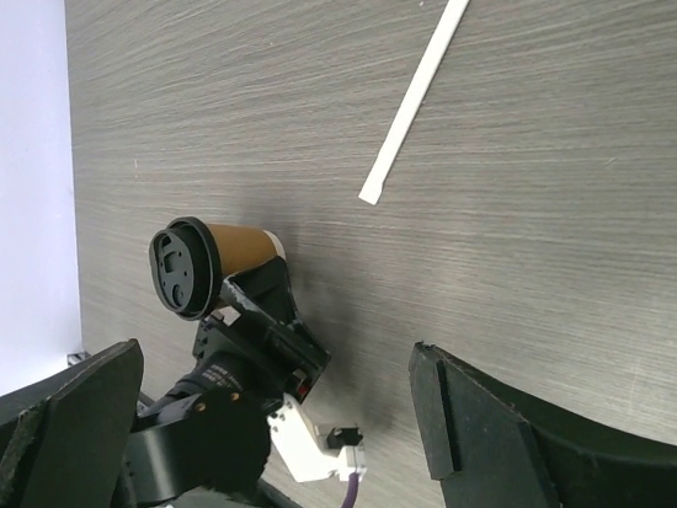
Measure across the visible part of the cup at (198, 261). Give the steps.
Physical size ≈ 9.2 cm
Opposite edges: (158, 292), (244, 226)
Size in the image = sqrt((244 - 158)^2 + (292 - 226)^2) = 108 px
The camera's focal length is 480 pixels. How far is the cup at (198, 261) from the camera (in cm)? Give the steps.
Distance = focal length * physical size / size in the image = 480 * 9.2 / 108 = 40.9 cm
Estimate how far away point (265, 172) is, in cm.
45.8
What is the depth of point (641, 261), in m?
0.249
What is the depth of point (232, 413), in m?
0.262
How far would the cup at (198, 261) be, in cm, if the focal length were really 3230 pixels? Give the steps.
Distance = focal length * physical size / size in the image = 3230 * 9.2 / 108 = 275.1 cm
